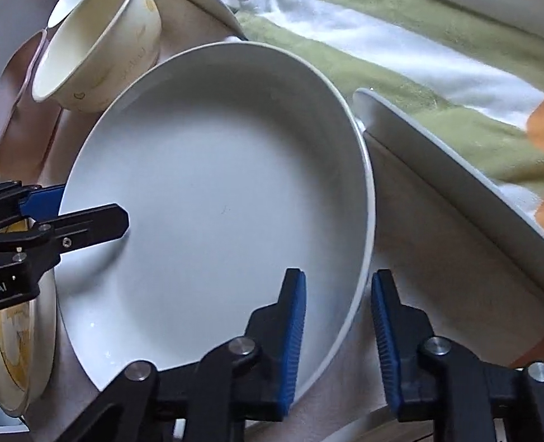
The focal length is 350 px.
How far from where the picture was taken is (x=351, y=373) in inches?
4.55

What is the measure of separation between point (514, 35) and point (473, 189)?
32.9 centimetres

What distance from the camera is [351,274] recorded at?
0.387 ft

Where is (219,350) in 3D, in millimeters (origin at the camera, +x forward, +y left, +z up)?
(79, 14, -31)

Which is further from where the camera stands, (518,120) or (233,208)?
(518,120)

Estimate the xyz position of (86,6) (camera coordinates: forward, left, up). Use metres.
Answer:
(0.209, 0.162, 0.165)

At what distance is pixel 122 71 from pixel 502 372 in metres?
0.239

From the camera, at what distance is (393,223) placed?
118 millimetres

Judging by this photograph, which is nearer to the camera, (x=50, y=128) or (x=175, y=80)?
(x=175, y=80)

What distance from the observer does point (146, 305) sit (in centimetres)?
16.3

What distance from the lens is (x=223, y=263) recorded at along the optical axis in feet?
0.496

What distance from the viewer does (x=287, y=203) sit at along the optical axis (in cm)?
14.3

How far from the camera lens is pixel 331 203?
5.14 inches

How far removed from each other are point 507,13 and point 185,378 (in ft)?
1.376

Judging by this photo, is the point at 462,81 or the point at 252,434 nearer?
the point at 252,434

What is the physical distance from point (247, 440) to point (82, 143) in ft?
0.743

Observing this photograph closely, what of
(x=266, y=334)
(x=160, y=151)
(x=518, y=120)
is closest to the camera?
(x=266, y=334)

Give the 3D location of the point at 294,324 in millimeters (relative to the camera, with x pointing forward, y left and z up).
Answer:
(92, -5, -29)

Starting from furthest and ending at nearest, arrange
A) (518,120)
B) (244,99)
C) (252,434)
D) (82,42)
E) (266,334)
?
(518,120)
(82,42)
(244,99)
(252,434)
(266,334)

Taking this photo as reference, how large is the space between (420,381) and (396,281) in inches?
2.05

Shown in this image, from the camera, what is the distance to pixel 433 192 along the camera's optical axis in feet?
0.362

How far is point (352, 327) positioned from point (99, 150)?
0.542 ft

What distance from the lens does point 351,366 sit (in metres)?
0.116
